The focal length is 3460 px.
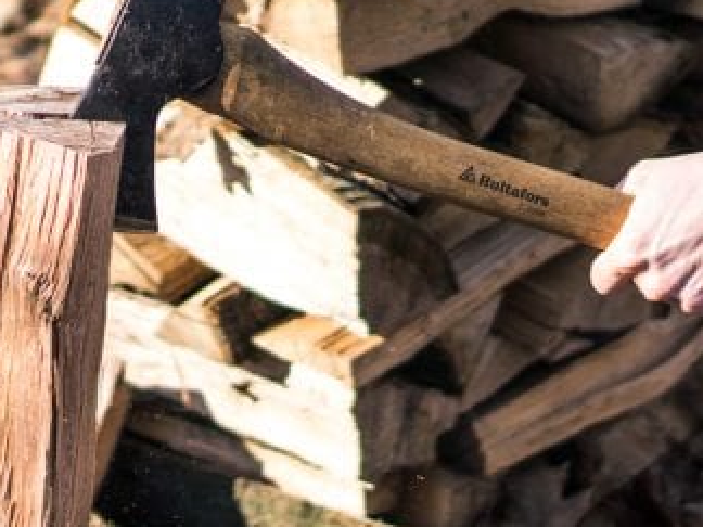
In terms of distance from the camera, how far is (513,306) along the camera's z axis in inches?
286

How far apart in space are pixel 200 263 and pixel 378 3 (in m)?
0.92

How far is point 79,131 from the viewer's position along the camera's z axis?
486 cm

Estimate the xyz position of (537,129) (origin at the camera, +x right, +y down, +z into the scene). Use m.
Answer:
(0.36, -0.26, 6.68)

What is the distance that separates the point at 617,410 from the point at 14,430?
282 cm

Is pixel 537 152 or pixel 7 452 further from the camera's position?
pixel 537 152

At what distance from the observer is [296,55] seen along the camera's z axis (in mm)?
6230

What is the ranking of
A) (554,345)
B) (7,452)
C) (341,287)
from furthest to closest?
1. (554,345)
2. (341,287)
3. (7,452)

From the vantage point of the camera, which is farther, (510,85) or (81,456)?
(510,85)

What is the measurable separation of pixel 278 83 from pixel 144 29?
0.32 meters

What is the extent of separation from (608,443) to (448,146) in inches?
98.3

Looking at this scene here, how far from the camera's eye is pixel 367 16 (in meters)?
6.10

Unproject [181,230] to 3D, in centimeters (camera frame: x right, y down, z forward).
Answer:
(-33, -6, 670)

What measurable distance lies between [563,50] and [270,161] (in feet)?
2.49

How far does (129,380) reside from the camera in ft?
23.4

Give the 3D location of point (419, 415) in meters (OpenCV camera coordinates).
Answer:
(0.13, 0.30, 6.81)

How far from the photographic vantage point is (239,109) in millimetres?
5192

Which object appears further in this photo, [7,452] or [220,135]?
[220,135]

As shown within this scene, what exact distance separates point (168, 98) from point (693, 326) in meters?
3.08

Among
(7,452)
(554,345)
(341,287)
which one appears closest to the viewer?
(7,452)

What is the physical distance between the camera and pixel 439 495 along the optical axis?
7.11 metres

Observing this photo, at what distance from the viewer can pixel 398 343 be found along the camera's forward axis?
653cm

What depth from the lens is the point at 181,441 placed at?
23.5 ft
